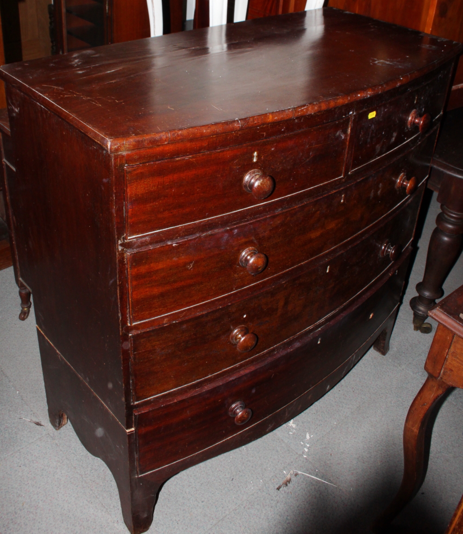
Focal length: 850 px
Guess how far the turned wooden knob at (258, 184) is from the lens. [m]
Its depth is about 1.73 m.
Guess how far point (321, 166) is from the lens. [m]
Its depth is about 1.87 m.
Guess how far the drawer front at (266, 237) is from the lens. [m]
Its depth is about 1.87 m.
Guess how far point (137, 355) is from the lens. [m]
Its depth is about 1.81 m.
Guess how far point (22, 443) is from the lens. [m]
Its depth is about 2.40 m.
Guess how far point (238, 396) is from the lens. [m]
Its depth is about 2.08 m.
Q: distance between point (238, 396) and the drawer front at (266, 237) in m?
~0.44 m
